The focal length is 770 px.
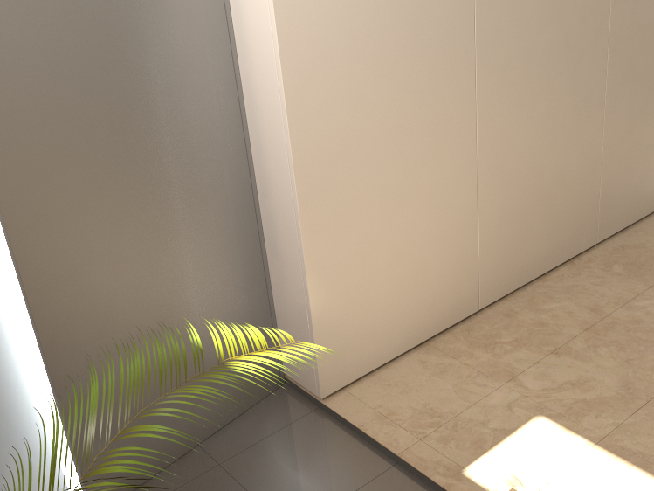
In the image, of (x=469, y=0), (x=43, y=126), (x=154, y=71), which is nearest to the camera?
(x=43, y=126)

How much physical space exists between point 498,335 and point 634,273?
0.76 m

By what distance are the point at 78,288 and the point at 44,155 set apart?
0.37 m

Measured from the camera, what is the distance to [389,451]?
7.89 feet

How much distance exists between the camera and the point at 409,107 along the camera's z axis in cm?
251

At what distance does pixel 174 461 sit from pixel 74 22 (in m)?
1.37

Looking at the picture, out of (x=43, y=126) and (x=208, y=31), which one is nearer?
(x=43, y=126)

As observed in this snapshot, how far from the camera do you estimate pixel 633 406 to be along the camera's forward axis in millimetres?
2457

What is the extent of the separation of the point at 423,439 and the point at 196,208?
101cm

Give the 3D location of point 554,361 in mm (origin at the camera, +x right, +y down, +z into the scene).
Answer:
(812, 414, 2727)

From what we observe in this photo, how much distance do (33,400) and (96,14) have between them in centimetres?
108

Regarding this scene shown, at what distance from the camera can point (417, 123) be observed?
2560 mm

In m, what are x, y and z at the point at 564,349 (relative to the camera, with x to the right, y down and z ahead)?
(0.87, 0.38, 2.79)

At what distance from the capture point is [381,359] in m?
2.79

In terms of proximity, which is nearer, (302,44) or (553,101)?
(302,44)

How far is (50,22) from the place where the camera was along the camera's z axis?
1887 millimetres

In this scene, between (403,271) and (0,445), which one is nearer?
(0,445)

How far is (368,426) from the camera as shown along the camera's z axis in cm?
251

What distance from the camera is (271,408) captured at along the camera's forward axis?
2710mm

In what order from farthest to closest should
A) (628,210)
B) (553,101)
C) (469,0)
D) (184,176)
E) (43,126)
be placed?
(628,210) > (553,101) > (469,0) > (184,176) > (43,126)

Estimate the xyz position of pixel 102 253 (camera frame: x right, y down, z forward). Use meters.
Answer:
(-0.61, 0.02, 2.14)

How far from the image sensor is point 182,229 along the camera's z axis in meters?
2.32

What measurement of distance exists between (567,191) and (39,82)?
2157mm
